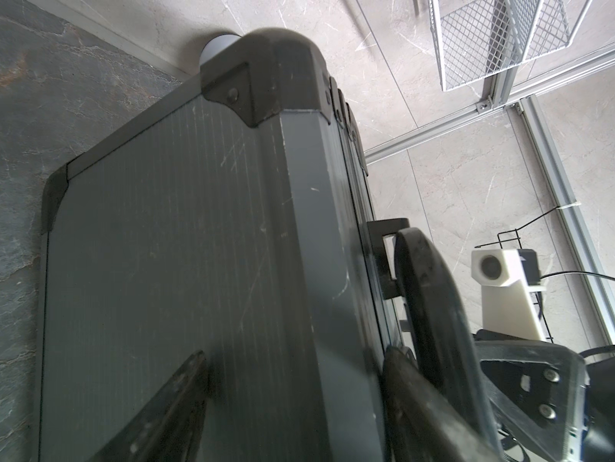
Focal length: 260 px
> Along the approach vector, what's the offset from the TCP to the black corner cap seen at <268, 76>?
0.04 meters or so.
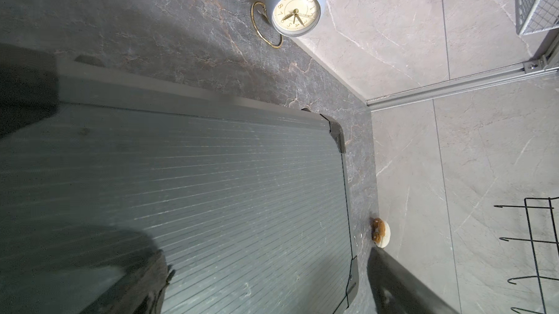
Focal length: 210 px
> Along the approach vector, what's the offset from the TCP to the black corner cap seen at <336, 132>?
0.17 meters or so.
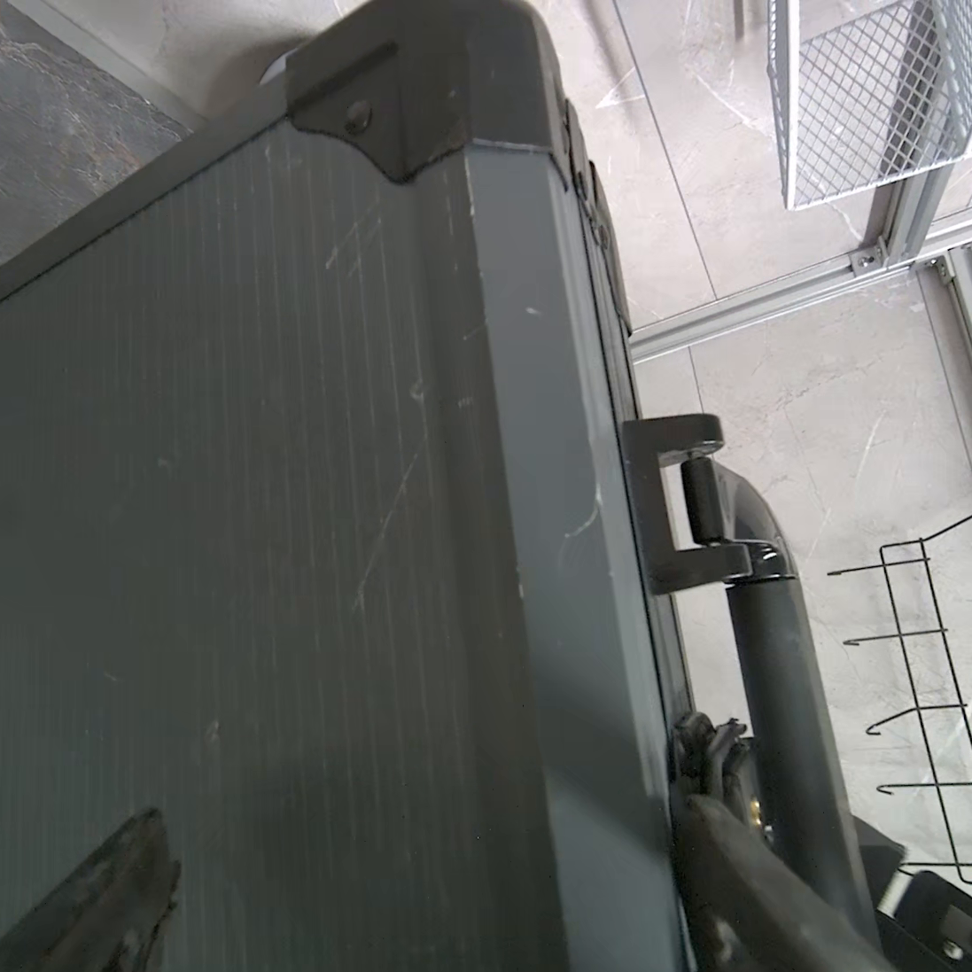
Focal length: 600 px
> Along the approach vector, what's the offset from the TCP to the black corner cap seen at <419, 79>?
0.07 meters or so.
